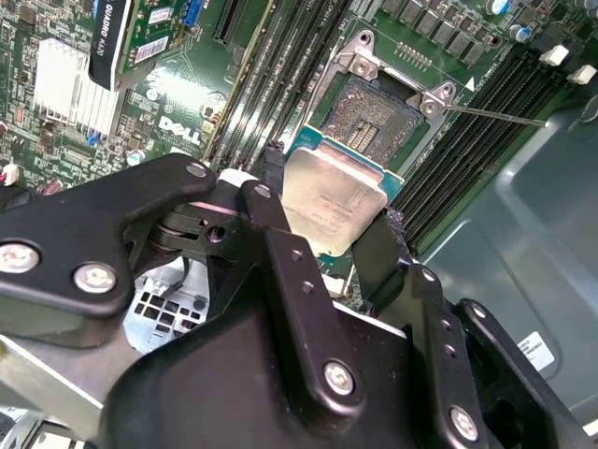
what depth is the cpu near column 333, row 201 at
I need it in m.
around 0.145 m

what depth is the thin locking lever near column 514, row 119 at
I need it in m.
around 0.212 m

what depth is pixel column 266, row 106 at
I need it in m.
around 0.216 m

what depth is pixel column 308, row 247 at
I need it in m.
around 0.091 m

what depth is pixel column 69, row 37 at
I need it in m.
around 0.200 m

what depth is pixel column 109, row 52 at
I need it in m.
around 0.140 m

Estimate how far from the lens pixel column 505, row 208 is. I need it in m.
around 0.223 m

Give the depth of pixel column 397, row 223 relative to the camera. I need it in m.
around 0.147 m

